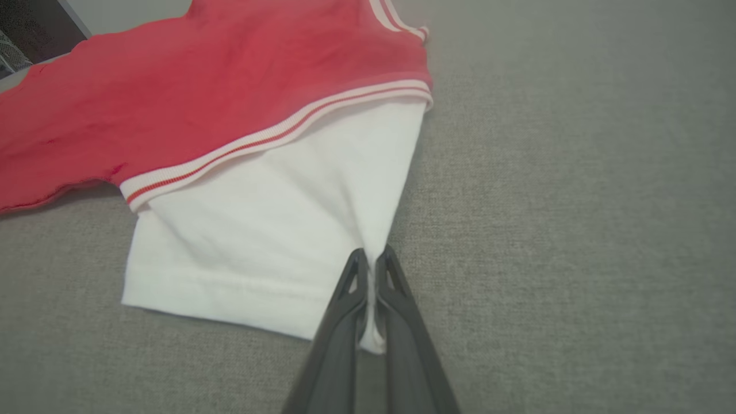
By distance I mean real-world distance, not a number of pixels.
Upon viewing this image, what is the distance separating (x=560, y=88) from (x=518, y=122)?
37mm

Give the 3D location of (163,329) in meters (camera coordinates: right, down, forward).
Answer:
(-0.080, 0.049, 0.109)

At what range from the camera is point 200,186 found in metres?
0.13

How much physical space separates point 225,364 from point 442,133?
5.23 inches

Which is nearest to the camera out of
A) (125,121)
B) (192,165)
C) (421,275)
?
(421,275)

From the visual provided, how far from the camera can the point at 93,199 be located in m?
0.15

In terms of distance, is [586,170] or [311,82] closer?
[586,170]

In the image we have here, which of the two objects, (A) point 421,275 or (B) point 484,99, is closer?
(A) point 421,275

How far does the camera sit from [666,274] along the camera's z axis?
0.305 ft

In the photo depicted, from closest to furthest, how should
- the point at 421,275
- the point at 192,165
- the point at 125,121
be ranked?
the point at 421,275 → the point at 192,165 → the point at 125,121

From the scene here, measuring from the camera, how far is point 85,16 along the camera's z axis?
56.5 centimetres

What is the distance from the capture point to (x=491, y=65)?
0.17m

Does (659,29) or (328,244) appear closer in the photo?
(328,244)

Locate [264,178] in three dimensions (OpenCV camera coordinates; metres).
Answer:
(-0.047, -0.012, 0.129)

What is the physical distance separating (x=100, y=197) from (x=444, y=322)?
0.18 metres

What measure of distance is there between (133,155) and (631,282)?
0.726 ft

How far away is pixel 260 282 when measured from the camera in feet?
0.35

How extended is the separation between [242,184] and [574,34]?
0.22 m

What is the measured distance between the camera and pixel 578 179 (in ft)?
0.39

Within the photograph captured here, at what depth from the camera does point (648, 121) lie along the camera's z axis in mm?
129

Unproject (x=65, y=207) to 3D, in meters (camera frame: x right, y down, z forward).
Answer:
(-0.166, 0.001, 0.149)

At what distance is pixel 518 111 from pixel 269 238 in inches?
5.27

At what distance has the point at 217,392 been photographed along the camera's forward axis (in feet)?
0.31
